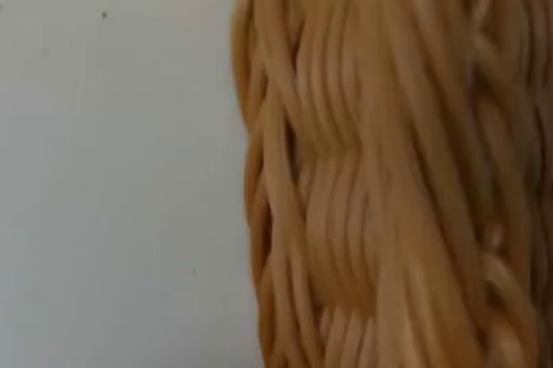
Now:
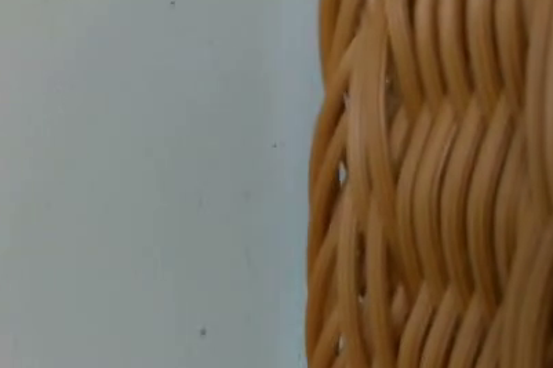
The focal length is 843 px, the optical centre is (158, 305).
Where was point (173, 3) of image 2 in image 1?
out of view
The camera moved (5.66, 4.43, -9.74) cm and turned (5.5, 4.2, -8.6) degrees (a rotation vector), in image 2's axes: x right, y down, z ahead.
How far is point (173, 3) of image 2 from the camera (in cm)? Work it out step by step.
Match in image 1: out of view, so can't triangulate
Depth by eye ≈ 28.6 cm
